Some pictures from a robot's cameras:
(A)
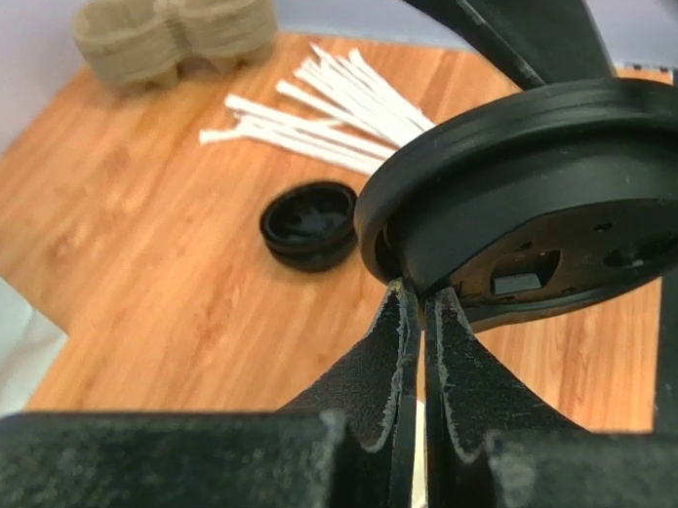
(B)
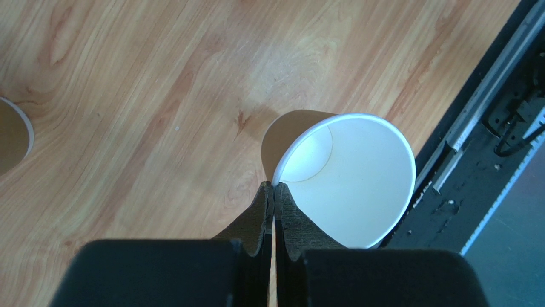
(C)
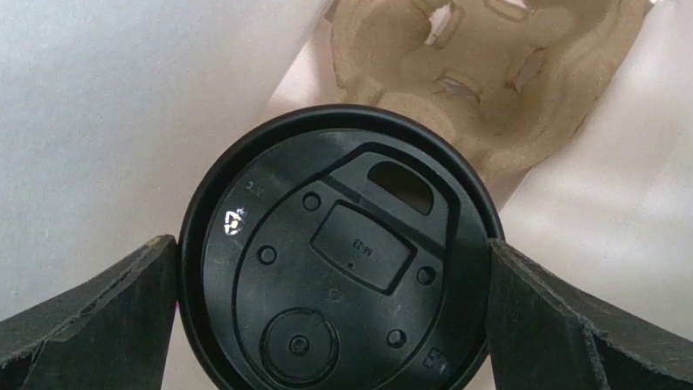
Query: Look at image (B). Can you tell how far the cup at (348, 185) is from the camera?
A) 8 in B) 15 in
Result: A)
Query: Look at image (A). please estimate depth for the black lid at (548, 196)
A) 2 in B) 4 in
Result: B)
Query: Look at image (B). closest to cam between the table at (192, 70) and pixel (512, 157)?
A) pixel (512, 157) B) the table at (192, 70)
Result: B)
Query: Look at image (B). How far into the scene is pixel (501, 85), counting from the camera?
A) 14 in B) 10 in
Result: A)
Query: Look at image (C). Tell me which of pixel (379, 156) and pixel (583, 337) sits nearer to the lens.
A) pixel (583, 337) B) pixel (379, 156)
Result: A)
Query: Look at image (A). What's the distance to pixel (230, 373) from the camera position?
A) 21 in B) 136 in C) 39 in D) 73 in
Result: A)
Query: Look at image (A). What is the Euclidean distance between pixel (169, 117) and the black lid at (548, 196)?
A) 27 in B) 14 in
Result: A)
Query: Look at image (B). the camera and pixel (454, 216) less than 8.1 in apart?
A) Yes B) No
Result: B)
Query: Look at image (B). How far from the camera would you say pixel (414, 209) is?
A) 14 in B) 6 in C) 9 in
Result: A)
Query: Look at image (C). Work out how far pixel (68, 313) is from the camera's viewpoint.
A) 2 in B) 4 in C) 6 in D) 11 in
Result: B)
